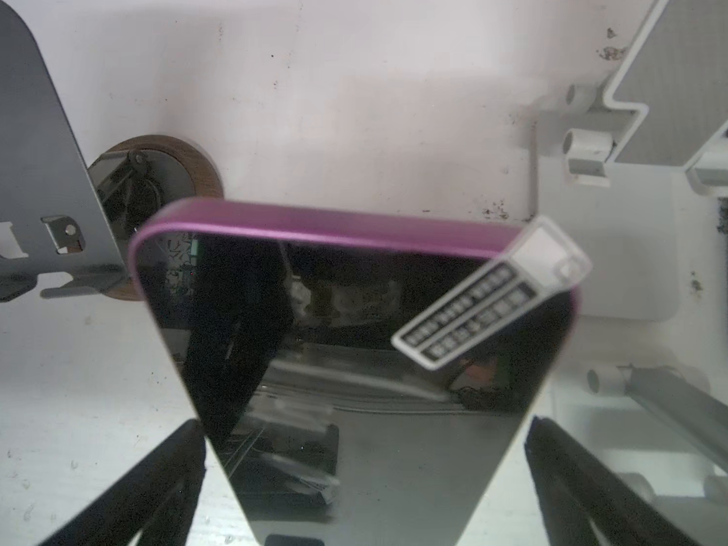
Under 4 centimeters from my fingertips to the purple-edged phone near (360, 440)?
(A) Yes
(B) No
A
